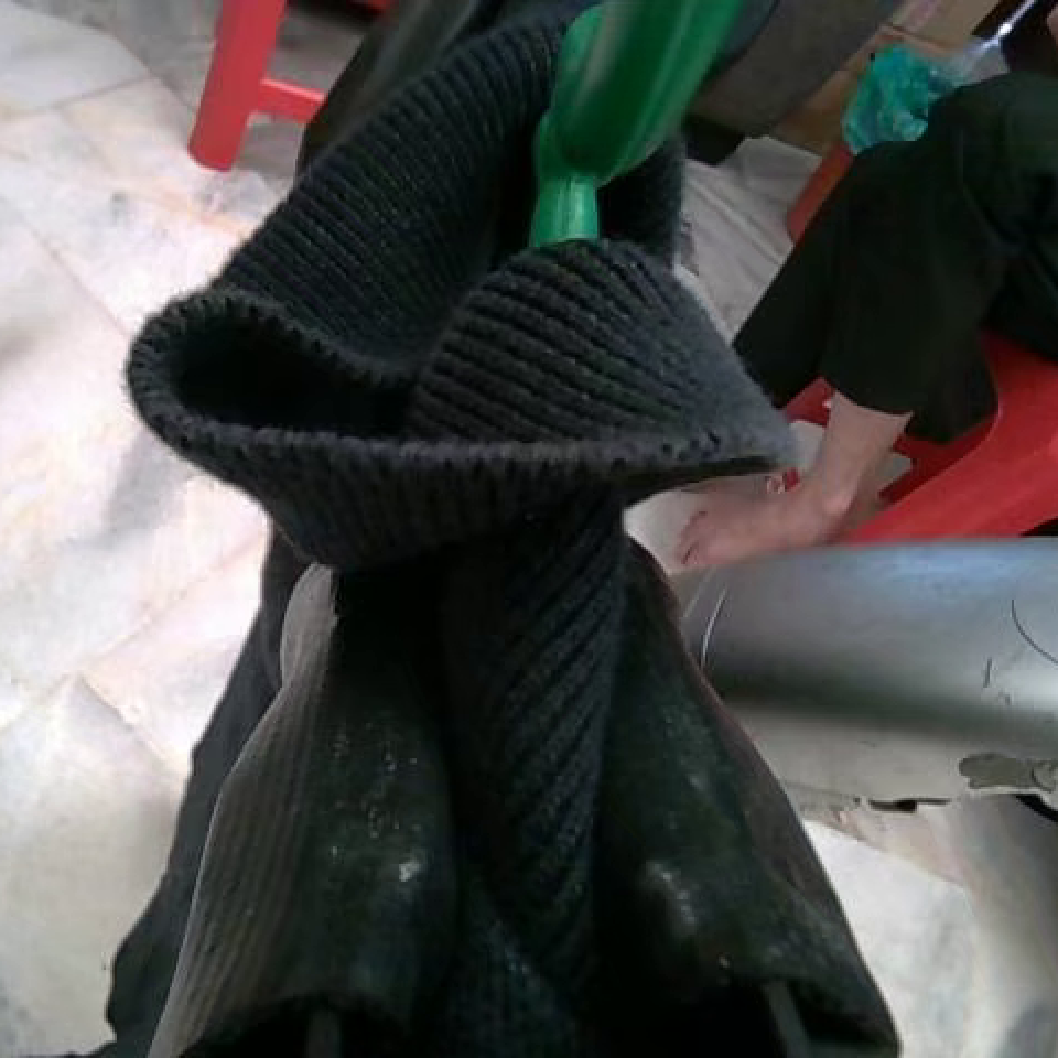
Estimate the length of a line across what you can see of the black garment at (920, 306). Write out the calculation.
Actual size ≈ 25.3 cm
Opposite edges: (920, 139), (920, 408)
Size in the image = 408 - 139 = 269 px
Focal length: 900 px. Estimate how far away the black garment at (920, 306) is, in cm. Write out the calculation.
Depth = focal length * actual size / size in the image = 900 * 25.3 / 269 = 84.6 cm
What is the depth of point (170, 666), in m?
0.860
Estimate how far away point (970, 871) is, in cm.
108.5
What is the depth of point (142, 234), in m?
1.091
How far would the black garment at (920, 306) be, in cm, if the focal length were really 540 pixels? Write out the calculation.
Depth = focal length * actual size / size in the image = 540 * 25.3 / 269 = 50.8 cm
